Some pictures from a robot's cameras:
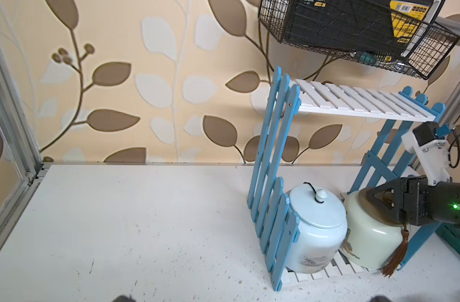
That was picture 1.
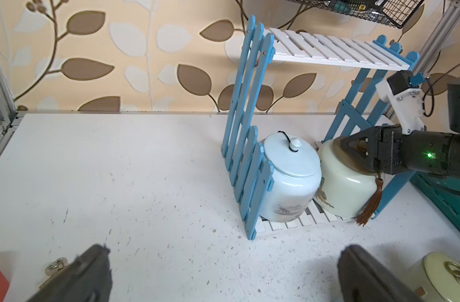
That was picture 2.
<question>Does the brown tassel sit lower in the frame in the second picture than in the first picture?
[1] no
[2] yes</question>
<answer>1</answer>
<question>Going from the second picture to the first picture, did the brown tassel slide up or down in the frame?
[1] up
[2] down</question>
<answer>2</answer>
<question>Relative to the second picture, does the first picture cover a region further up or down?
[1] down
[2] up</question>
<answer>2</answer>
